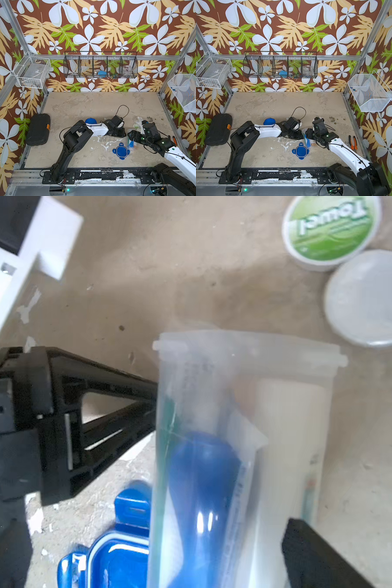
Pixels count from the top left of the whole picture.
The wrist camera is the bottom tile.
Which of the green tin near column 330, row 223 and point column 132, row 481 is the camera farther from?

Point column 132, row 481 is the more distant one.

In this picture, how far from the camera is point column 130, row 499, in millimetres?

Roughly 211 mm from the viewpoint.

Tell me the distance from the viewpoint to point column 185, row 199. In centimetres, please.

About 20.3 cm from the camera.

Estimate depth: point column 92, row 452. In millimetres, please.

The depth is 158 mm.

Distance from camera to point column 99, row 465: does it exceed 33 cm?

Nope

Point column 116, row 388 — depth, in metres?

0.155 m or so.

